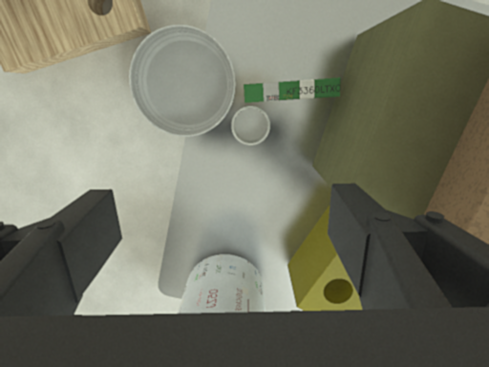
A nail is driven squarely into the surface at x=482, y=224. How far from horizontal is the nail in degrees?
77°.
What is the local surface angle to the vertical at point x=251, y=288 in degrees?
0°.
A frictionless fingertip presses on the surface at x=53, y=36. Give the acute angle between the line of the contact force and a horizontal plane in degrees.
90°.
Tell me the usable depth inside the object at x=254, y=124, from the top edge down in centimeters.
1 cm.
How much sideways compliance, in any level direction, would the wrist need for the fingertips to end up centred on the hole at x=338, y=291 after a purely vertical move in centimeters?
12 cm.
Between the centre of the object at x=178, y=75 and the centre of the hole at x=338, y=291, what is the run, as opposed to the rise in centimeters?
19 cm.
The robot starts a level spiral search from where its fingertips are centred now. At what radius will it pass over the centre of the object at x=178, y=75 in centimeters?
7 cm.
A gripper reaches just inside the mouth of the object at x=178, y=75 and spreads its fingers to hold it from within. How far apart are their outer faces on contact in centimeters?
8 cm.
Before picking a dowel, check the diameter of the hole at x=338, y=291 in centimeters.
2 cm.
